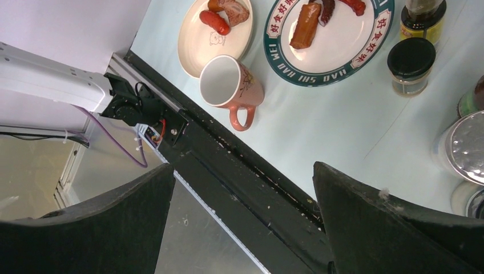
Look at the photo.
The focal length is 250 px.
Best lateral move for the gripper to line up with the green-rimmed plate at (317, 65): right.
With respect to the dark-lidded jar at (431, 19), the fingertips show up on the left side of the frame.
the green-rimmed plate at (317, 65) is the destination; in depth from the camera, the dark-lidded jar goes farther
